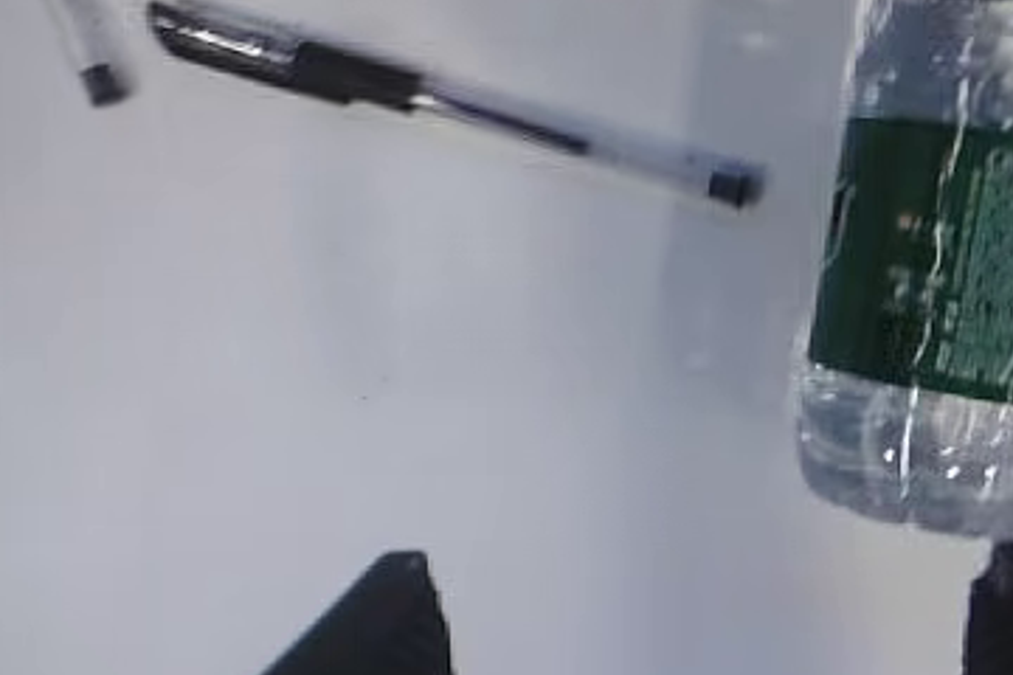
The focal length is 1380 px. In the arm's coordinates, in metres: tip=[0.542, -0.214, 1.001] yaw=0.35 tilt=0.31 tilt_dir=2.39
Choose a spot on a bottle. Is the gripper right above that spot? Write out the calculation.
Bottle: at (1005, 40)
Where the gripper would land: (803, 274)
Error right in the picture ≈ 0.041 m
Error up in the picture ≈ 0.053 m
Picture right, in the arm's axes = (cos(yaw), sin(yaw)) = (cos(0.35), sin(0.35)) = (0.939, 0.343)
Picture up, in the arm's axes = (-sin(yaw), cos(yaw)) = (-0.343, 0.939)
Move = error right · picture right + error up · picture up = 0.041 · (0.939, 0.343) + 0.053 · (-0.343, 0.939) = (0.020, 0.064) m
Target = tip + move = (0.542, -0.214) + (0.020, 0.064) = (0.562, -0.150) m
Length of the move = √(0.020² + 0.064²) = 0.067 m
Lined up (within 0.02 m)? 0.067 ≥ 0.02, so no
